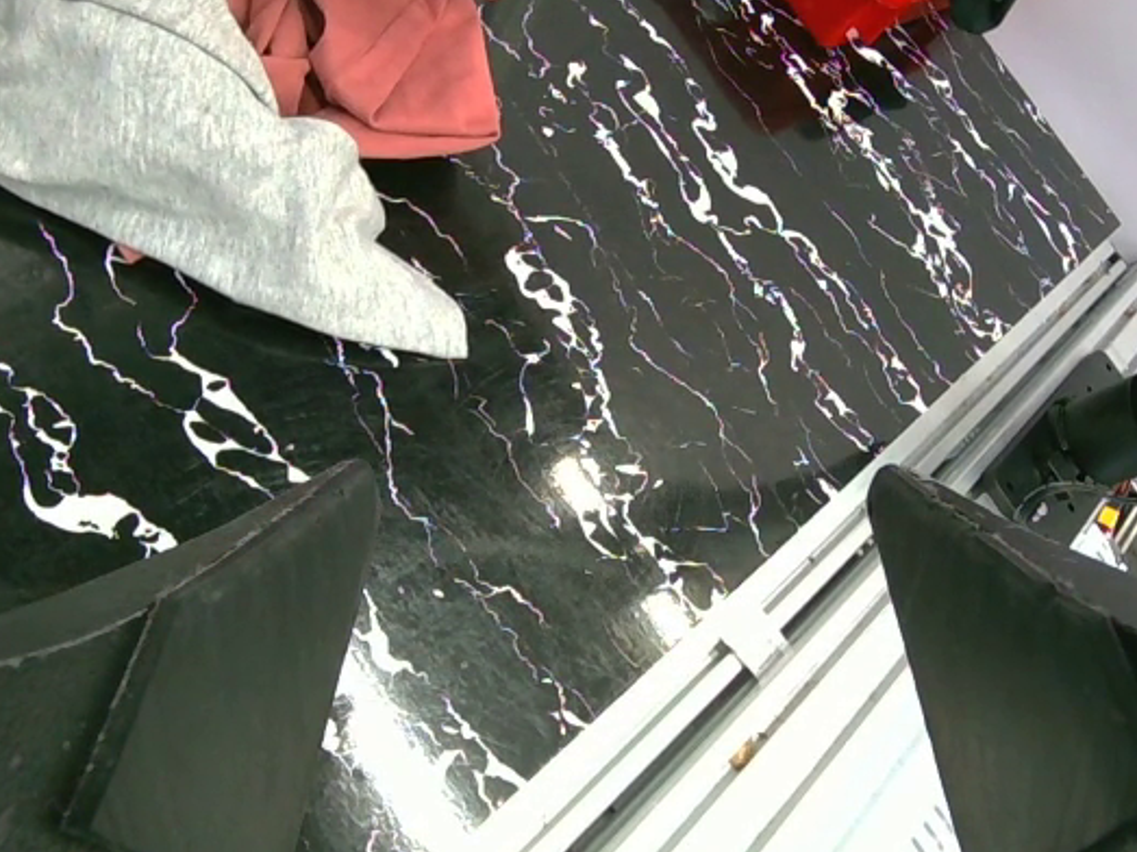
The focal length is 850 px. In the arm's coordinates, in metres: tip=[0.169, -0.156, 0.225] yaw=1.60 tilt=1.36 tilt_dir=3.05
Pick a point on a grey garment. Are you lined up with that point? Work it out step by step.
Grey garment: pixel (107, 92)
Going straight down, the gripper lands at: (361, 641)
Offset right in the picture ≈ -0.129 m
Offset up in the picture ≈ 0.173 m
Picture right, in the arm's axes = (cos(yaw), sin(yaw)) = (cos(1.60), sin(1.60)) = (-0.029, 1.000)
Picture up, in the arm's axes = (-sin(yaw), cos(yaw)) = (-1.000, -0.029)
Move = offset right · picture right + offset up · picture up = -0.129 · (-0.029, 1.000) + 0.173 · (-1.000, -0.029) = (-0.169, -0.134) m
New position = tip + move = (0.169, -0.156) + (-0.169, -0.134) = (0.000, -0.290) m
Length of the move = √((-0.169)² + (-0.134)²) = 0.216 m
Lined up (within 0.02 m)? 0.216 ≥ 0.02, so no
